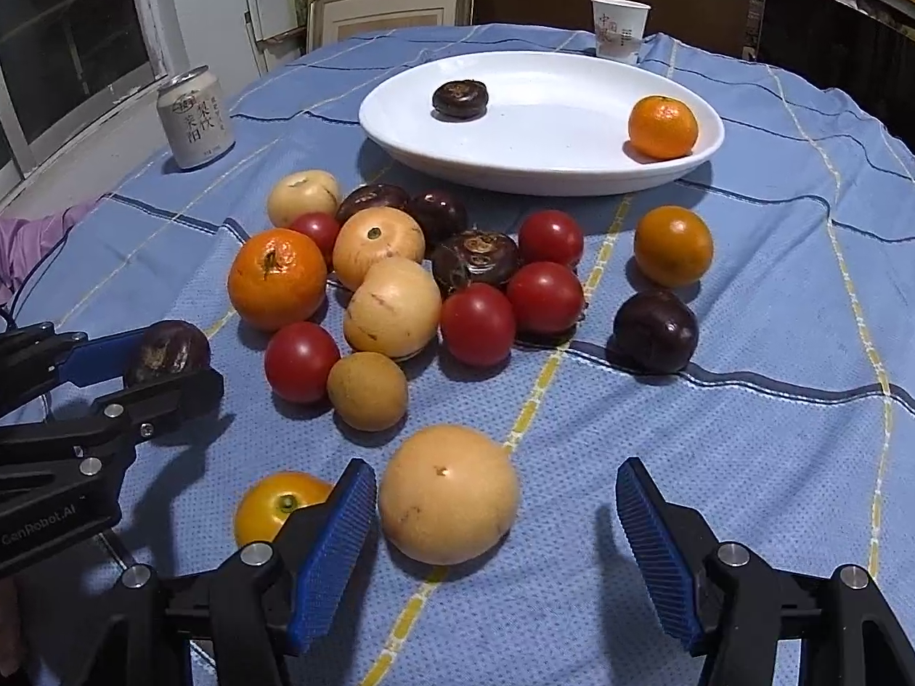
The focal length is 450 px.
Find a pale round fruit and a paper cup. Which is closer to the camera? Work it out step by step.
Pale round fruit: at (449, 493), depth ≈ 10.6 cm
Paper cup: at (618, 22), depth ≈ 40.9 cm
Comparison: 10.6 < 40.9
Closer to the camera: pale round fruit
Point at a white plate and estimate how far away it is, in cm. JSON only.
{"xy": [553, 127], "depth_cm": 29.9}
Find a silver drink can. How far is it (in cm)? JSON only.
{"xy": [198, 127], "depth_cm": 29.5}
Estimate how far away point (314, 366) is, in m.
0.148
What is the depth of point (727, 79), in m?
0.445
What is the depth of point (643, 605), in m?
0.112
